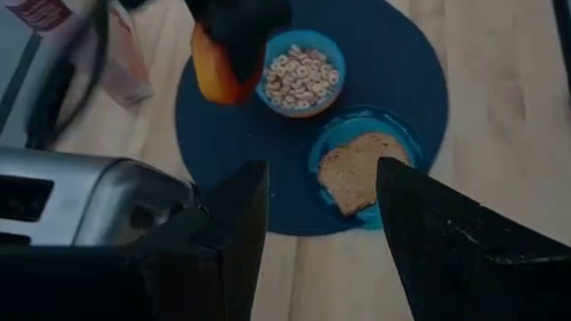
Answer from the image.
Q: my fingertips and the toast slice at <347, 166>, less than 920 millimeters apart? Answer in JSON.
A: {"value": true}
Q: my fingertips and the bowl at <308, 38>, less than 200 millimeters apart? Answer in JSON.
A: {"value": false}
